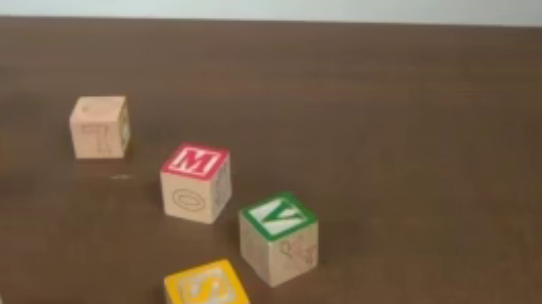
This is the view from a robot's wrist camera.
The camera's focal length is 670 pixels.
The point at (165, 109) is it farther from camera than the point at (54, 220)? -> yes
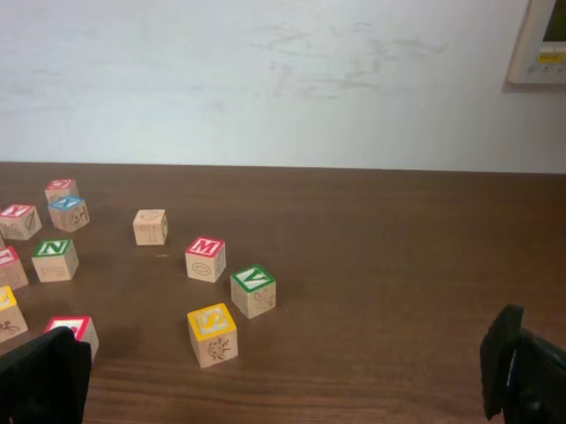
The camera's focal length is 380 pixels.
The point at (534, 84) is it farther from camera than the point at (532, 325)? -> yes
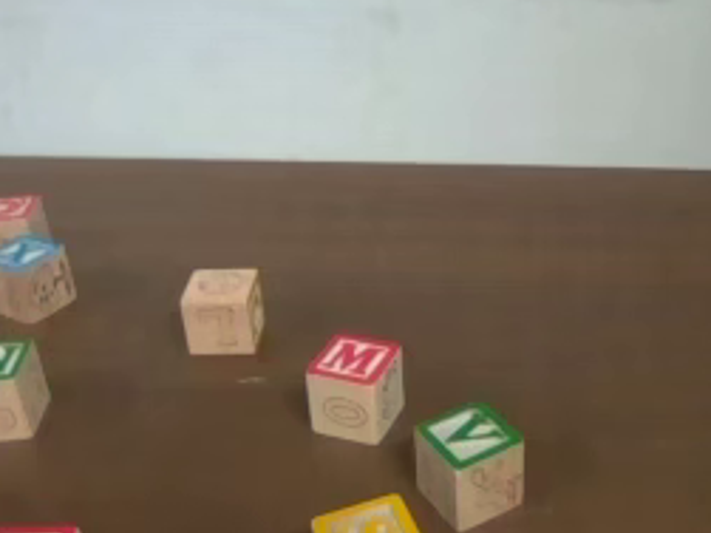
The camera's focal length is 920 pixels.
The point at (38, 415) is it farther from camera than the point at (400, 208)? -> no
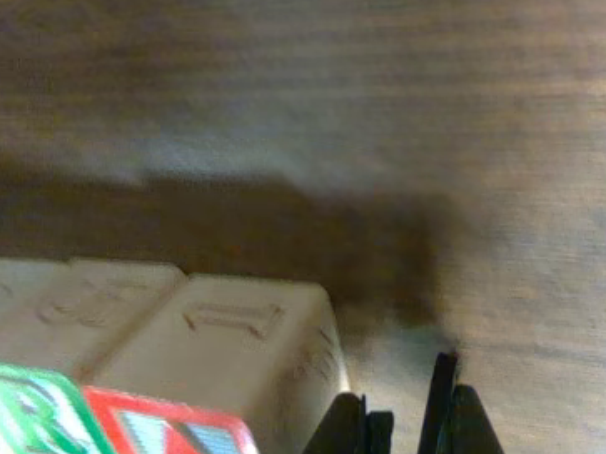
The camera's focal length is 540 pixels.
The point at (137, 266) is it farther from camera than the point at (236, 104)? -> yes
